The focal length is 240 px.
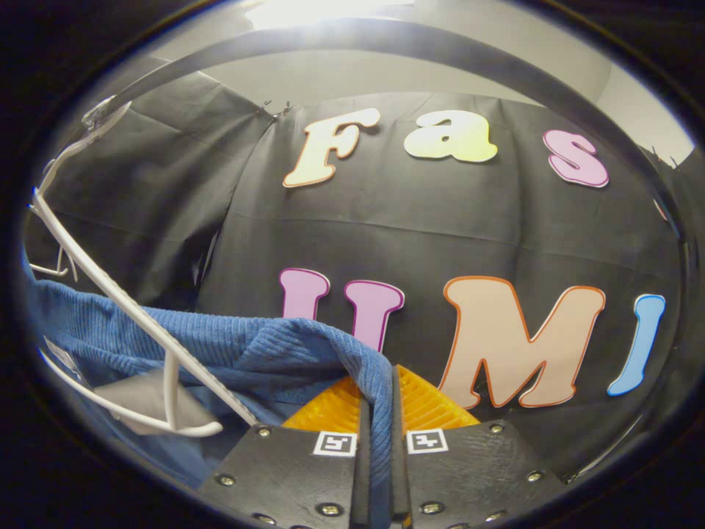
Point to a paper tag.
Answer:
[134,401]

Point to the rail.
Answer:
[465, 63]

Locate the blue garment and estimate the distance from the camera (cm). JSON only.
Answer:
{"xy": [221, 349], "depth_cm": 13.0}

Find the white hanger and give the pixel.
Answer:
(126, 309)

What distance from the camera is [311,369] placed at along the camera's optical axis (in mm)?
141

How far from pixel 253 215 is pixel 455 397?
29.08 inches

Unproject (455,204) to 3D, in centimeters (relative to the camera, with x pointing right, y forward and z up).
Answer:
(21.0, 43.6, 14.3)

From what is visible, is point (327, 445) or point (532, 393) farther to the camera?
point (532, 393)

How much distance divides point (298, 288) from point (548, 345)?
54.3cm

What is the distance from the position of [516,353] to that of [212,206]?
0.926 meters

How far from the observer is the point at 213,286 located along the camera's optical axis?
64.8cm

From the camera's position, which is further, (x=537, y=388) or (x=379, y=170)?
(x=379, y=170)

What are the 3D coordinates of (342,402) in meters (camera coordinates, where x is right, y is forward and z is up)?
(-0.007, 0.096, -0.076)

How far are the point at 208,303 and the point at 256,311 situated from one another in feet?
0.768

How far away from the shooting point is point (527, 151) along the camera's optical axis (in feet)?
1.296

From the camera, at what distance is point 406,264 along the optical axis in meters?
0.440

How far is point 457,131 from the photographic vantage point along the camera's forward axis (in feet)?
1.583

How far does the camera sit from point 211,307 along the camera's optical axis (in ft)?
2.070

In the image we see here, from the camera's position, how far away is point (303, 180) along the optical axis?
61.9cm

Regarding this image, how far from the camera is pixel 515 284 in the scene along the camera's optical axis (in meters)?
0.352

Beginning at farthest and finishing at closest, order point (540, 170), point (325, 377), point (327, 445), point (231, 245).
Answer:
point (231, 245), point (540, 170), point (325, 377), point (327, 445)
